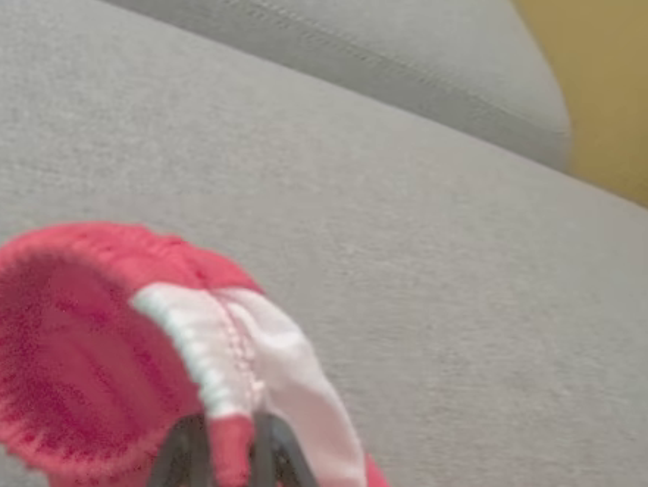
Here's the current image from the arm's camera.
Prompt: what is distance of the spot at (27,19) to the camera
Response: about 26.1 cm

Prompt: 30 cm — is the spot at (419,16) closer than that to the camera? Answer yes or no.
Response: no

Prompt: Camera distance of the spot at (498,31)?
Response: about 70.6 cm

